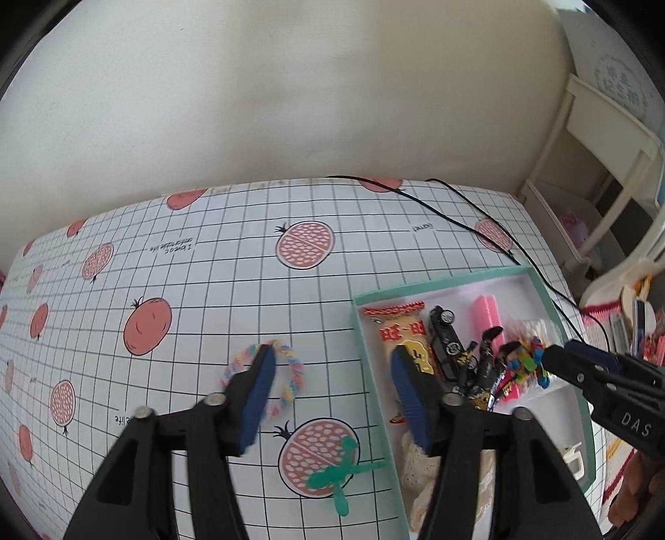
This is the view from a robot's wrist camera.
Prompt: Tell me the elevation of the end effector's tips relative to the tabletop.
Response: approx. 0.083 m

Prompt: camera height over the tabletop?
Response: approx. 0.213 m

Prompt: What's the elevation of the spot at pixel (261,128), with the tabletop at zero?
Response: approx. 0.053 m

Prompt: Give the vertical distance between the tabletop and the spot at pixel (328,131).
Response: approx. 0.041 m

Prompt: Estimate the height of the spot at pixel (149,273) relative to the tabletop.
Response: approx. 0.000 m

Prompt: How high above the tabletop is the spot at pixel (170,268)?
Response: approx. 0.000 m

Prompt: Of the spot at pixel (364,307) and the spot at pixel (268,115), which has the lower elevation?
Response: the spot at pixel (364,307)

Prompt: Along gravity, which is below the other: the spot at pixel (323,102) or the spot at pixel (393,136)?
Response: the spot at pixel (393,136)

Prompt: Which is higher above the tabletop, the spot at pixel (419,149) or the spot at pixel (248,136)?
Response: the spot at pixel (248,136)

